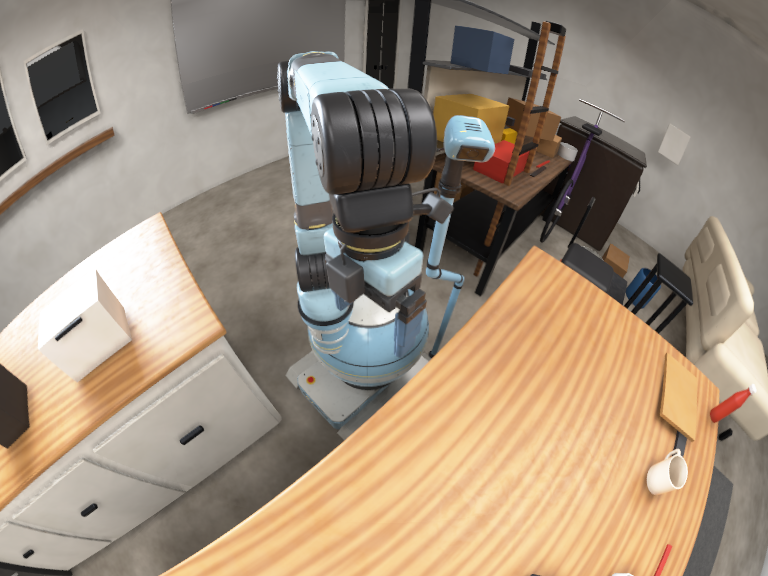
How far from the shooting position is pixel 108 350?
0.645 metres

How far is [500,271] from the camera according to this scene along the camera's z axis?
92.04 inches

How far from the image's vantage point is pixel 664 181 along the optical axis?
2.373 m

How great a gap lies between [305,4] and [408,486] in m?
4.248

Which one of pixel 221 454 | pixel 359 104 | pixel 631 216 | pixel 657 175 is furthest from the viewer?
pixel 631 216

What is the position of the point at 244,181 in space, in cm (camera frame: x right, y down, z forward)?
(-168.9, -129.0, 319.7)

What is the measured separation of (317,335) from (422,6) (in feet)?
5.599

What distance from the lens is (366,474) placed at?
0.546 metres

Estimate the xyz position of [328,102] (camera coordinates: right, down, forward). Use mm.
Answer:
(-36, -122, 168)

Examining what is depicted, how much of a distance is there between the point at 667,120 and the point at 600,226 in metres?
1.783

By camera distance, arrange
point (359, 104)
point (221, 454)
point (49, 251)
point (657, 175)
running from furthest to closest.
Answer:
point (657, 175) → point (49, 251) → point (221, 454) → point (359, 104)

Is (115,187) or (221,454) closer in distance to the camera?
(221,454)

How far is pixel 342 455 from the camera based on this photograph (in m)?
0.571

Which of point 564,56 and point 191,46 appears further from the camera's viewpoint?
point 564,56

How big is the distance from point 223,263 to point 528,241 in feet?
9.130

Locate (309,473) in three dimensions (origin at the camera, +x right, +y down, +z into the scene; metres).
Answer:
(-0.158, 0.394, 0.538)

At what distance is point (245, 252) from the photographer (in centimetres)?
234.4

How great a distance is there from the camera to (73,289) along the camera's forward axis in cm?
57.6

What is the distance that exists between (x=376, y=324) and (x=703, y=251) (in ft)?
10.175

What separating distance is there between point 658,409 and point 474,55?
1.836 metres

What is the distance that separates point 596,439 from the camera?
1.899 feet

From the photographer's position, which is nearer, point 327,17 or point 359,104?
point 359,104

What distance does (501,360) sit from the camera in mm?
747
